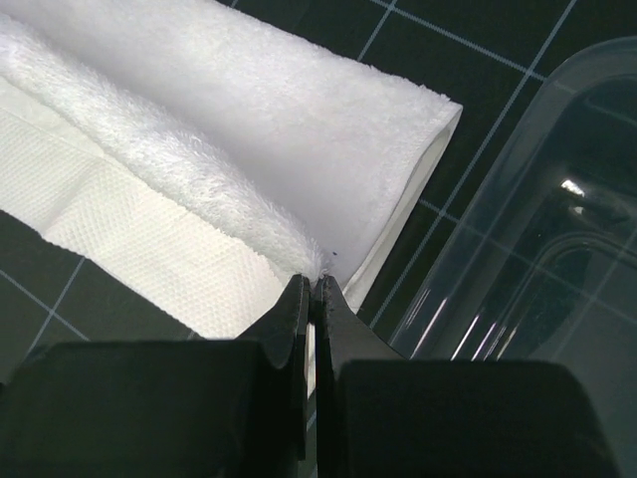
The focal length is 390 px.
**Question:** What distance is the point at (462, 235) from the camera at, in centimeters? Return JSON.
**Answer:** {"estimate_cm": 25.3}

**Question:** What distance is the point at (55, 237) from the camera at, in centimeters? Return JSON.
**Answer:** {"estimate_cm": 29.0}

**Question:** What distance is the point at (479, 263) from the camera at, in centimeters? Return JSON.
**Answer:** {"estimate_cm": 24.9}

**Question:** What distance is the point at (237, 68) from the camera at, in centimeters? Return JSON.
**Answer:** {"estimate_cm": 26.6}

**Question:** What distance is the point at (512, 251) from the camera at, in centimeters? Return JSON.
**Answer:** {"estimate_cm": 24.6}

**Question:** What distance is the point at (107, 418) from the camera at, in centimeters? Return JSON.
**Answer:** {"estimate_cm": 3.0}

